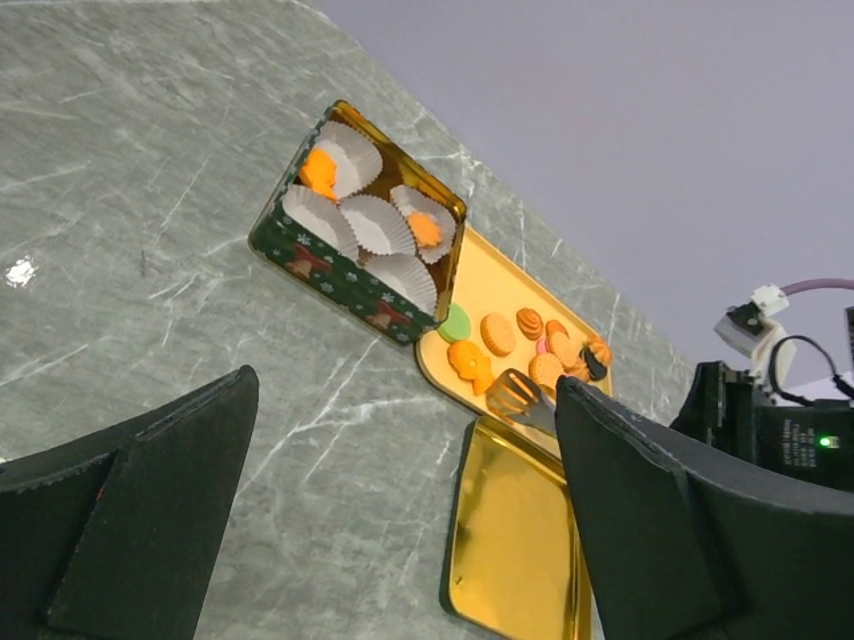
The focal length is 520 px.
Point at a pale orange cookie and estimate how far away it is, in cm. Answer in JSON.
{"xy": [497, 330], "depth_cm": 56.6}
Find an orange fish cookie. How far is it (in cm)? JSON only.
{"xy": [473, 366], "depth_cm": 50.9}
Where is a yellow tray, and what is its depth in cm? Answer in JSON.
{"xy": [490, 283], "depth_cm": 61.1}
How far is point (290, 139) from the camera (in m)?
0.493
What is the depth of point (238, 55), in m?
0.493
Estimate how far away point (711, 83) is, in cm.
59.9
